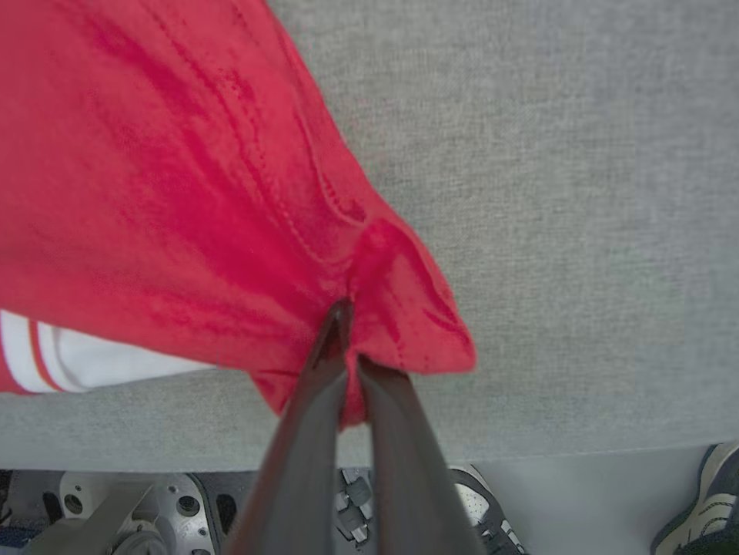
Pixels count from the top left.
Depth to point (721, 227), please. (Unit: inches)
5.0 inches
Camera-to-point (208, 410) range, in inches?
5.4 inches
Is the cushion located at (616, 193) nearer than 2.3 inches to the camera or not? Yes or no?
no
Would point (633, 343) be farther from the viewpoint than point (347, 65)? Yes or no?
yes
Could you estimate how far point (720, 254) is from the camera, in inches?
5.0 inches
Depth of point (714, 62) from the viewer, in inches?
4.5 inches
